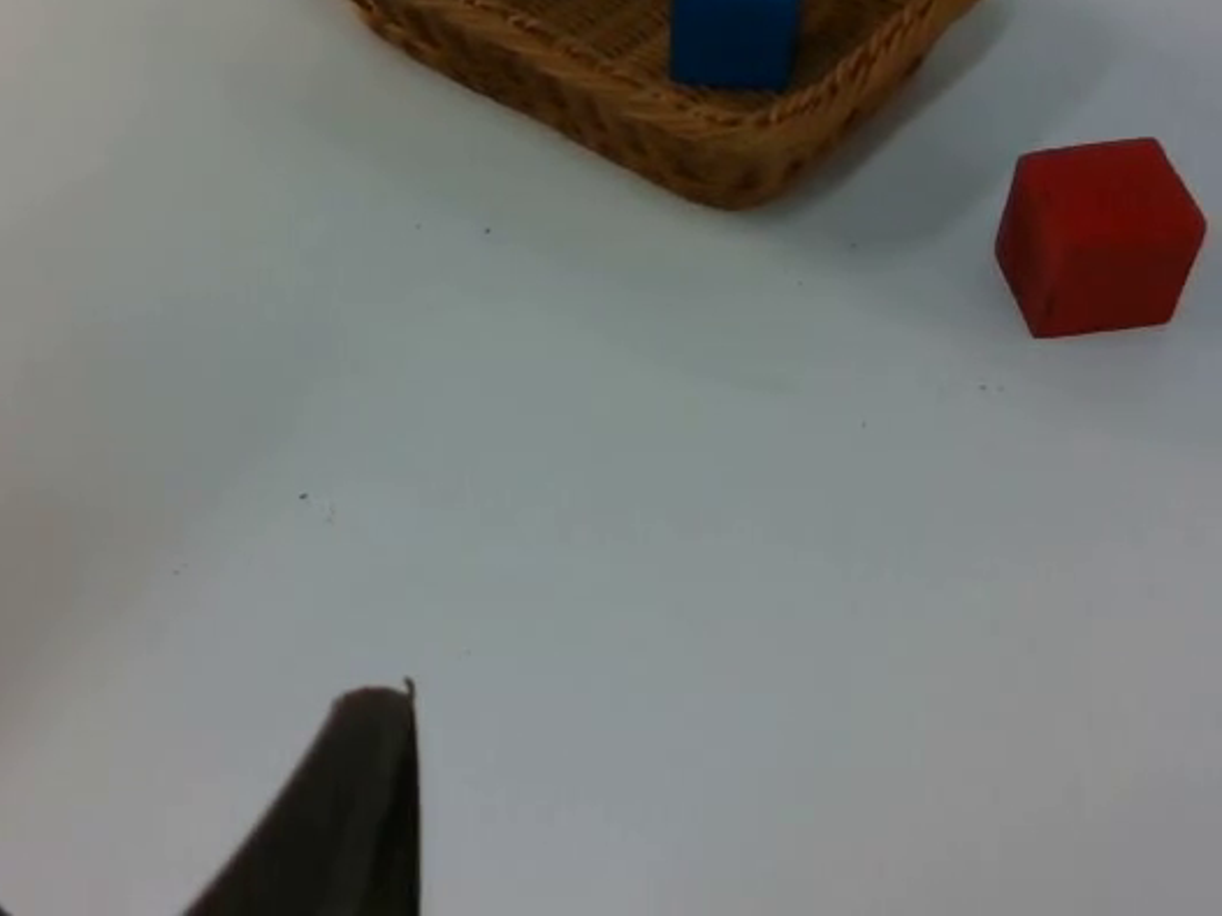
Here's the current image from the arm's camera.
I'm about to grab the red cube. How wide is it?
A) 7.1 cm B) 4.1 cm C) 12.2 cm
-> A
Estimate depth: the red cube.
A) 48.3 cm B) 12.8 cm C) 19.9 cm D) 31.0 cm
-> A
